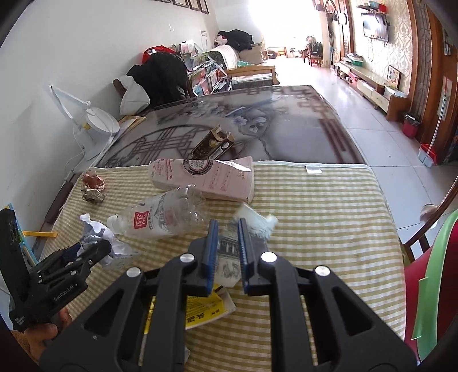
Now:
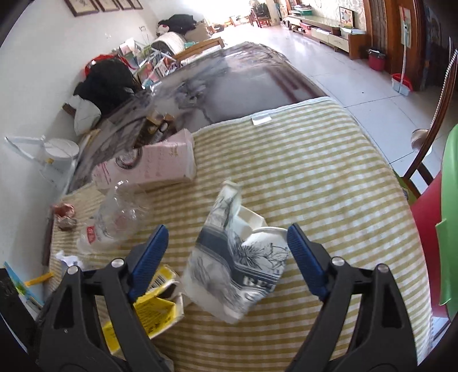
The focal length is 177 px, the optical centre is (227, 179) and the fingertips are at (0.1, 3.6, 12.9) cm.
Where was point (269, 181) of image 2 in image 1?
[312, 222]
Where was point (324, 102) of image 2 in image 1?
[363, 169]
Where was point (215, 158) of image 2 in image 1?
[272, 191]
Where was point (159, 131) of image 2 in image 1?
[220, 148]
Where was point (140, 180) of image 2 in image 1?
[204, 188]
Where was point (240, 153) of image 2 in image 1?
[293, 193]
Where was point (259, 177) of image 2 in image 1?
[305, 216]
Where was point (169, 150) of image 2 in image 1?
[237, 172]
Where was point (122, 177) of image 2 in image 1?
[186, 179]
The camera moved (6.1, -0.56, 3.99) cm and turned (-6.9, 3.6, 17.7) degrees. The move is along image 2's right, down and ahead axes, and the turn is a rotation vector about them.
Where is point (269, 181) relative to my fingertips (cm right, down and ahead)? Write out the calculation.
In image 1: (312, 222)
Lens distortion: too large to triangulate
Depth ≈ 17.4 cm
Right of the camera = (x − centre x) × depth ÷ focal length = (269 − 227) × 17.4 ÷ 177 = 4.1 cm
Down from the camera = (y − centre y) × depth ÷ focal length = (181 − 179) × 17.4 ÷ 177 = 0.2 cm
From the fingertips = (right, down, depth) − fingertips = (4.1, 0.2, 17.4) − (0.1, 3.6, 12.9) = (4.0, -3.4, 4.5) cm
If I closed now, would that point be between the fingertips? no
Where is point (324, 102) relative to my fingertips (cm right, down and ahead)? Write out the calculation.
In image 1: (363, 169)
Lens distortion: too large to triangulate
Depth ≈ 20.2 cm
Right of the camera ≈ 13.5 cm
Down from the camera ≈ -10.8 cm
From the fingertips = (right, down, depth) − fingertips = (13.5, -10.8, 20.2) − (0.1, 3.6, 12.9) = (13.4, -14.4, 7.3) cm
If I closed now, would that point be between the fingertips? no
